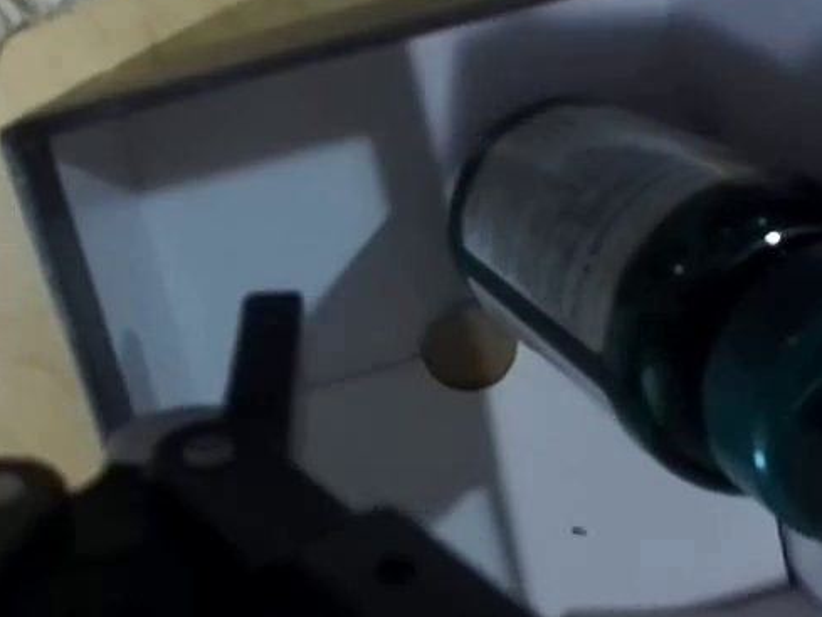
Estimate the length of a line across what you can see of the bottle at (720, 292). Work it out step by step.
True size ≈ 4.2 cm
Opposite edges: (647, 450), (774, 177)
Apparent size = √((774 − 647)² + (450 − 177)²) = 301 px
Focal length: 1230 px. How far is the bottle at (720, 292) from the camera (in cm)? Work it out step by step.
Depth = focal length × true size / apparent size = 1230 × 4.2 / 301 = 17.2 cm
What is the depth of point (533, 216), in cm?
20.6
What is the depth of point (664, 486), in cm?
27.0
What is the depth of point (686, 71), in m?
0.245
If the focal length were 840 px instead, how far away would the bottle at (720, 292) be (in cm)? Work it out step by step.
Depth = focal length × true size / apparent size = 840 × 4.2 / 301 = 11.7 cm
